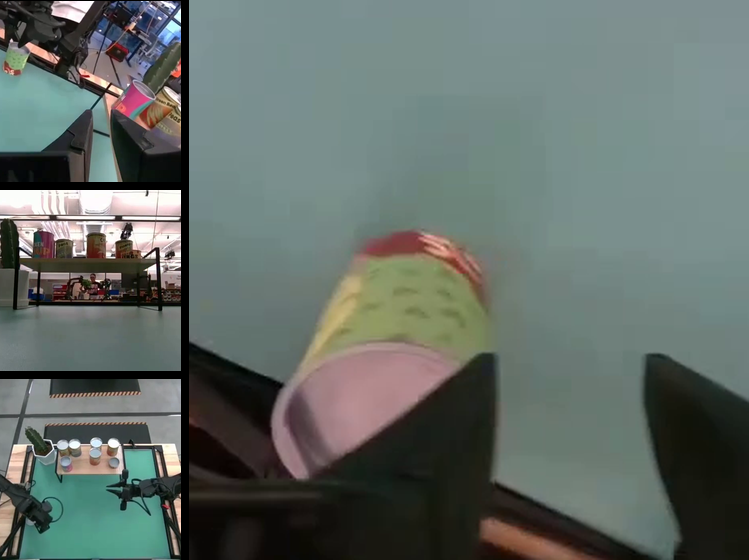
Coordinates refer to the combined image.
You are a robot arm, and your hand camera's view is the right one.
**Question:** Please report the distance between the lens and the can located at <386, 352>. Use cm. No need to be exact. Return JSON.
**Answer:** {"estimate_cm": 14}

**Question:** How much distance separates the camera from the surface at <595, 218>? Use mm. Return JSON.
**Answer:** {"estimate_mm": 210}

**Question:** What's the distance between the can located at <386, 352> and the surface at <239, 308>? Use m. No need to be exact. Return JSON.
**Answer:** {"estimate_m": 0.11}

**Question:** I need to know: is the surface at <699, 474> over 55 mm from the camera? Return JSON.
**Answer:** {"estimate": true}

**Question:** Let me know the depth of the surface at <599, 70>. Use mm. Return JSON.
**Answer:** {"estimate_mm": 183}

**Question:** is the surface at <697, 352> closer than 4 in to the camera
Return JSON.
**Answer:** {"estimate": false}

